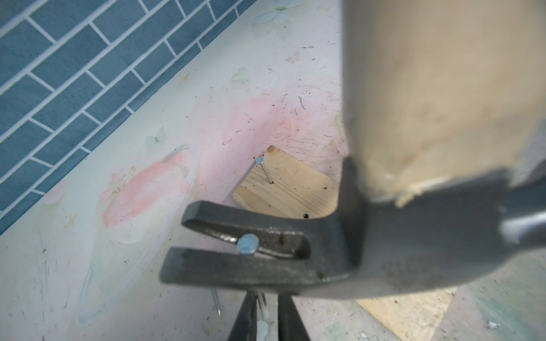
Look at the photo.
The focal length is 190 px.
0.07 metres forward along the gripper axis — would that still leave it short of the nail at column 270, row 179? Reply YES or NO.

YES.

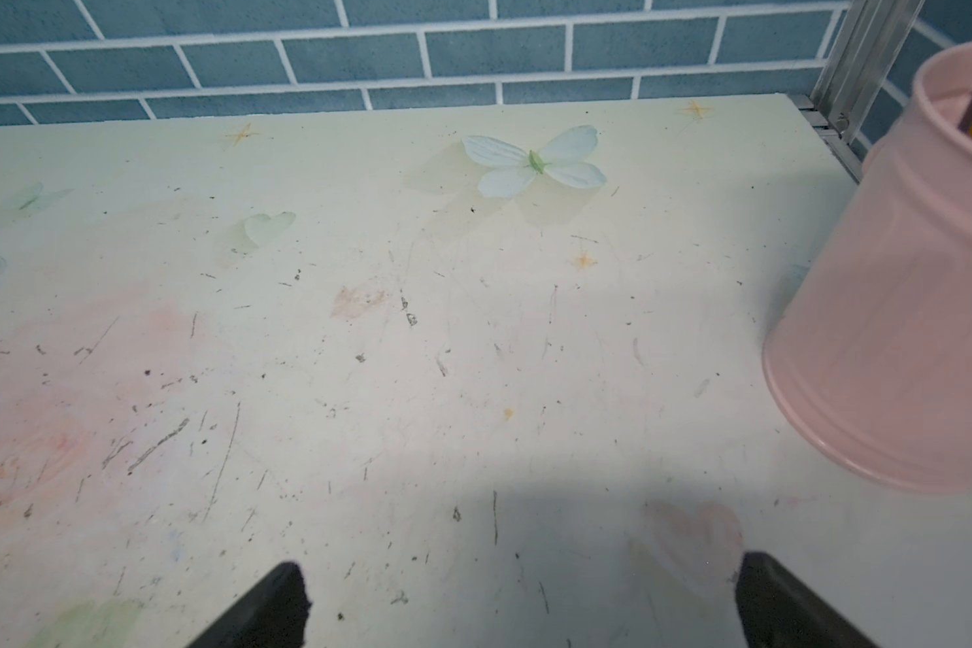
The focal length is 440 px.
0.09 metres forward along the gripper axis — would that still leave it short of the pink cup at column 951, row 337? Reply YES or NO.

NO.

